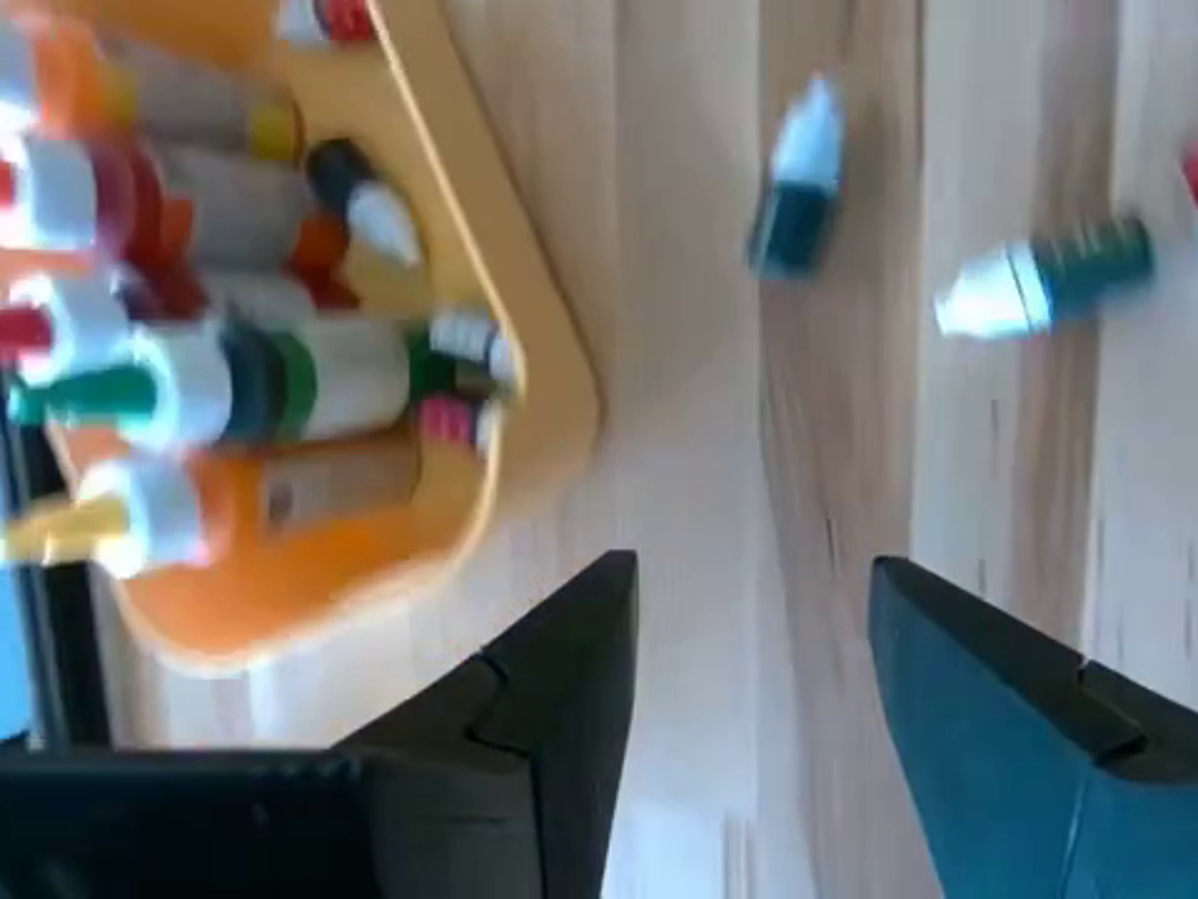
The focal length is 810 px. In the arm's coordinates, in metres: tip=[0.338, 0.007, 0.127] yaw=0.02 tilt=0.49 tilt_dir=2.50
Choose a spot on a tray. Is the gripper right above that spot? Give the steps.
Tray: at (225, 613)
Spot straight below the gripper: (905, 506)
Gap right in the picture ≈ -0.190 m
Gap up in the picture ≈ -0.034 m
Picture right, in the arm's axes = (cos(yaw), sin(yaw)) = (cos(0.02), sin(0.02)) = (1.000, 0.020)
Picture up, in the arm's axes = (-sin(yaw), cos(yaw)) = (-0.020, 1.000)
Move = gap right × picture right + gap up × picture up = -0.190 × (1.000, 0.020) + (-0.034) × (-0.020, 1.000) = (-0.189, -0.038) m
New position = tip + move = (0.338, 0.007) + (-0.189, -0.038) = (0.149, -0.031) m
Length of the move = √((-0.189)² + (-0.038)²) = 0.193 m
Lined up (within 0.02 m)? 0.193 ≥ 0.02, so no
